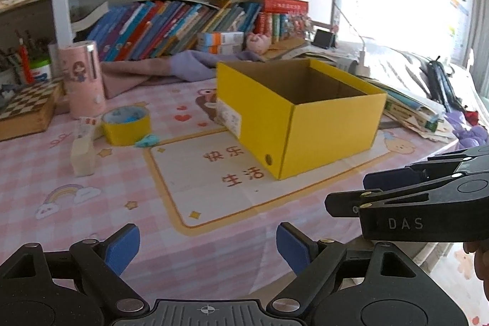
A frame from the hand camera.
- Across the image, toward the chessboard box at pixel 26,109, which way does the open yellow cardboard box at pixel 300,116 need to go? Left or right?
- Left
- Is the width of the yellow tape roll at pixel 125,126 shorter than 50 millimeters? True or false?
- False
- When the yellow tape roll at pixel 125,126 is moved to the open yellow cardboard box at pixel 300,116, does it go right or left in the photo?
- Right
